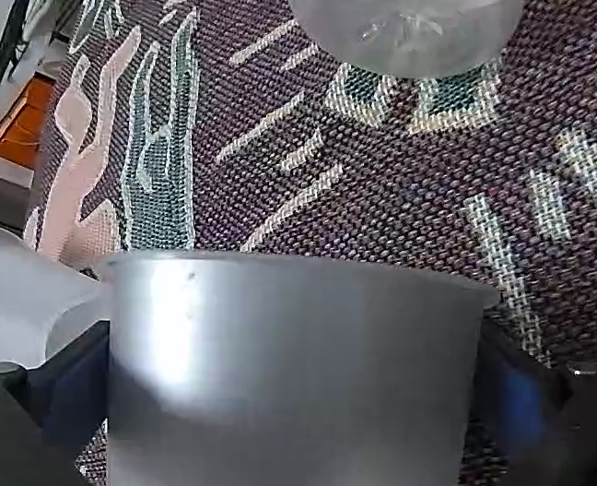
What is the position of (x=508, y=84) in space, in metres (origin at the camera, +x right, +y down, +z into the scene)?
(0.055, -0.041, 0.172)

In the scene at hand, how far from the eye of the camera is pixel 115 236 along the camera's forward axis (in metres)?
0.333

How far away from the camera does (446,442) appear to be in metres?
0.115

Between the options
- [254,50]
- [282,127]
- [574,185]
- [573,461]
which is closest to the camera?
[573,461]

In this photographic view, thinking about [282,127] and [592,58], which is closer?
[592,58]

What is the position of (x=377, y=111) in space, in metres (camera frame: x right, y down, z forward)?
(0.025, -0.041, 0.211)

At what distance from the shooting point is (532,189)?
6.27 inches

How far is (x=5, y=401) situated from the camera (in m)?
0.088

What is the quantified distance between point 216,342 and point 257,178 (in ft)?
0.499

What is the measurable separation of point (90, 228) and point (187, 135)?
96 millimetres

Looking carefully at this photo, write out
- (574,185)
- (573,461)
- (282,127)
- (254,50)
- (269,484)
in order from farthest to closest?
(254,50)
(282,127)
(574,185)
(269,484)
(573,461)

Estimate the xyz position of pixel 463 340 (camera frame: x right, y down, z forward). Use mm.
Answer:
(28, 17, 116)

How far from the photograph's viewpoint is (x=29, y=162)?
2646 mm

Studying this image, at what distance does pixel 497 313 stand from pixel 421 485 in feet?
0.194

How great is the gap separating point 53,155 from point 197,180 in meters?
0.232

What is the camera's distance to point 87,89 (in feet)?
1.490

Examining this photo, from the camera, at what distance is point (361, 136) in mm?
215

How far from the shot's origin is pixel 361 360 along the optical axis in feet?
0.347

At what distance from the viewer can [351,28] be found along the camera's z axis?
0.173 m

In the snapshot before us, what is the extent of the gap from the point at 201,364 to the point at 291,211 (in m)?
0.128

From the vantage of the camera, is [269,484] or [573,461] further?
[269,484]

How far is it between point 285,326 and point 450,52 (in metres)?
0.102
